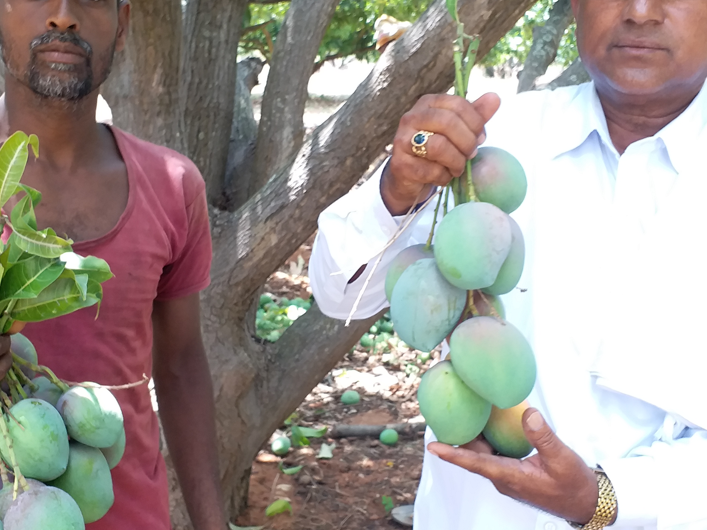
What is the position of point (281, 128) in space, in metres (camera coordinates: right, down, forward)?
(-0.28, -0.52, 3.42)

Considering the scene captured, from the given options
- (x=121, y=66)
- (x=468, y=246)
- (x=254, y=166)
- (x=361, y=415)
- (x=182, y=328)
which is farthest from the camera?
(x=361, y=415)

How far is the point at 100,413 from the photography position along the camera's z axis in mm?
1210

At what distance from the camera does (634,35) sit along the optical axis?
4.83ft

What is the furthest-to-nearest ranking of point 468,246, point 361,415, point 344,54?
point 344,54 > point 361,415 > point 468,246

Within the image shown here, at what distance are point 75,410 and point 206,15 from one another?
2.42 meters

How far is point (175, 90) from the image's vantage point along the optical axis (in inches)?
115

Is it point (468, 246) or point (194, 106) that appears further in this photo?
point (194, 106)

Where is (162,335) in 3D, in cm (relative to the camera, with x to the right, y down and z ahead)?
(-40, 15, 188)

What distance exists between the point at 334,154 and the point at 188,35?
43.7 inches

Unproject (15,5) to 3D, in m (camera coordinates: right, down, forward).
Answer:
(-0.60, -0.46, 1.58)

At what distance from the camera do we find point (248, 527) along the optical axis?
3399mm

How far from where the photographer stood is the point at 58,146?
164 cm

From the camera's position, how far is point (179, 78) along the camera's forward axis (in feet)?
9.62

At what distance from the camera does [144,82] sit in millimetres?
2852

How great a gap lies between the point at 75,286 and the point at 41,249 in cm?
8

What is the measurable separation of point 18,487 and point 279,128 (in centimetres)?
246

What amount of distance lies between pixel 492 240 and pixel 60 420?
594mm

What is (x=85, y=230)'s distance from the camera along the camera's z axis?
1.61m

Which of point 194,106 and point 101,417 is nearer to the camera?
point 101,417

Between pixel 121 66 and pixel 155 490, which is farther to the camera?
pixel 121 66

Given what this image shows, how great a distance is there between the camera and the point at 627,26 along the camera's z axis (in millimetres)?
1472

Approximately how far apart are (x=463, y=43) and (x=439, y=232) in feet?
1.27
